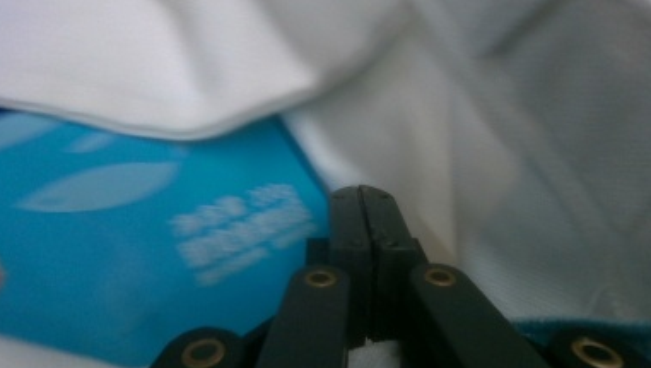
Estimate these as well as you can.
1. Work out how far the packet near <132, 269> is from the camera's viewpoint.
Depth: 3.2 inches.
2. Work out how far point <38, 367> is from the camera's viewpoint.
Depth: 2.8 inches.
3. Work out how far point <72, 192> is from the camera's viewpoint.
Depth: 3.4 inches.
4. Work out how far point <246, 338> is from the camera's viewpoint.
Depth: 2.4 inches.
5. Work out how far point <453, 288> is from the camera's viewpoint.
Depth: 2.6 inches.
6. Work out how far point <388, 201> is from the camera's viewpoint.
Depth: 3.7 inches.
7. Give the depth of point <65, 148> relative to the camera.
3.6 inches.
